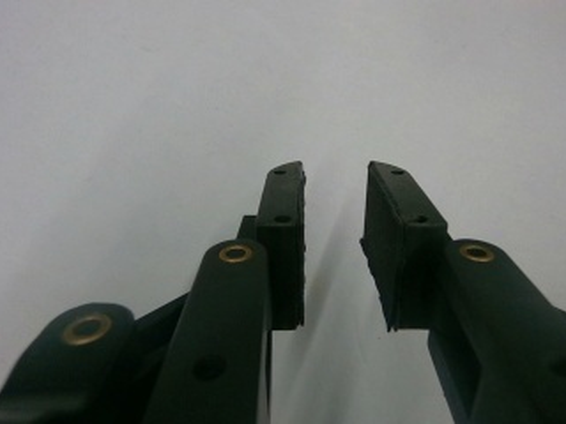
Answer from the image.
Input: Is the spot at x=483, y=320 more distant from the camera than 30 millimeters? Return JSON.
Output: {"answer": true}
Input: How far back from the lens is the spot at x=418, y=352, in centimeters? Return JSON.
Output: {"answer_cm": 12.1}
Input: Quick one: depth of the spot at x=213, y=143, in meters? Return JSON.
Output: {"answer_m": 0.152}
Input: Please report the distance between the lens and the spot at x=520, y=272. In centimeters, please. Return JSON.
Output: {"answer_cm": 6.6}
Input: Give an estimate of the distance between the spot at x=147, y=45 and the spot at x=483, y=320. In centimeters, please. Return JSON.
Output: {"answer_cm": 17.2}
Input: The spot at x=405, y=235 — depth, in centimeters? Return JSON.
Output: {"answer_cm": 7.8}
